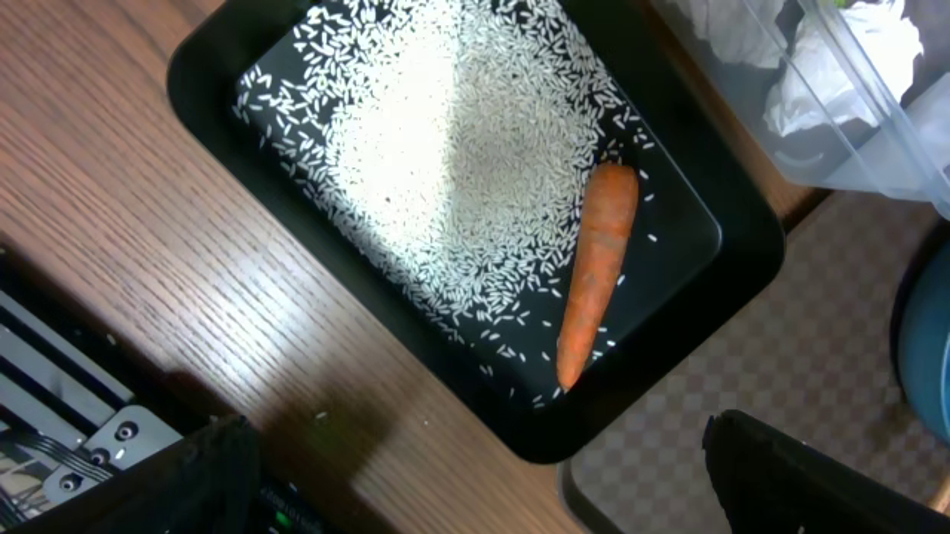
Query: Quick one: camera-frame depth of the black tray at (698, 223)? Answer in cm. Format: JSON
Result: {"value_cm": 28.7}
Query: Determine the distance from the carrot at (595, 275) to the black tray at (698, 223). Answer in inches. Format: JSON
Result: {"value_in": 3.1}
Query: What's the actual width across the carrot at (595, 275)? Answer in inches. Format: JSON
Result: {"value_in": 1.0}
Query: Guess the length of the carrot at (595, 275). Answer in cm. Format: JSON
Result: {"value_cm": 12.6}
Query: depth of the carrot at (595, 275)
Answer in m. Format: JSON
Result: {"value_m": 0.260}
